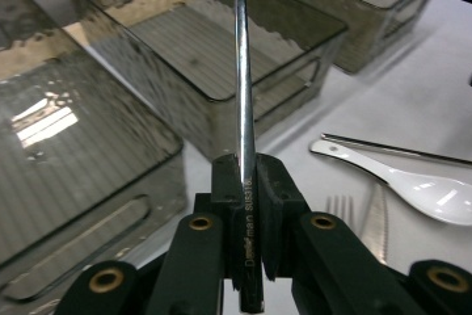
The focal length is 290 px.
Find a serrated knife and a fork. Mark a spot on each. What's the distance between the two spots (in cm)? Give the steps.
Serrated knife: at (375, 229), depth: about 21.2 cm
Fork: at (338, 202), depth: about 22.8 cm
Difference in the image plane: about 2.7 cm
Depth difference = 22.8 - 21.2 = 1.6 cm
Distance = sqrt(difference in the image plane^2 + depth difference^2) = sqrt(2.7^2 + 1.6^2) = 3.1 cm
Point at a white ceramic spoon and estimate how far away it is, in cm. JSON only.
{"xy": [450, 200], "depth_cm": 22.3}
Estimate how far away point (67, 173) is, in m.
0.238
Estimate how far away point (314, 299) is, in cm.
6.4
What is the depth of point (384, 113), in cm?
28.8
